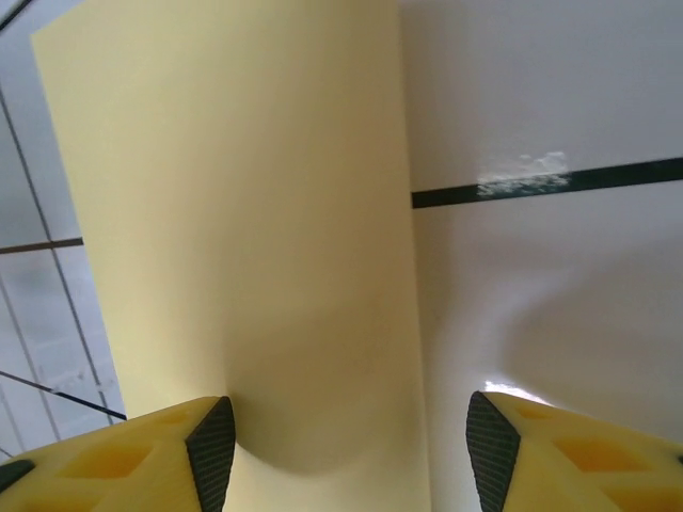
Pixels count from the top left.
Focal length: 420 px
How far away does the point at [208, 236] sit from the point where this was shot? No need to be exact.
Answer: 0.09 m
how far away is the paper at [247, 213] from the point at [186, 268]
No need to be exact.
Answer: 0.02 m
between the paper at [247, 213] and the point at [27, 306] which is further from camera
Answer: The point at [27, 306]
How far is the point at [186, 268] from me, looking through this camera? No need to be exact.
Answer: 0.10 m
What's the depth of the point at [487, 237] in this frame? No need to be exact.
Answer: 0.09 m
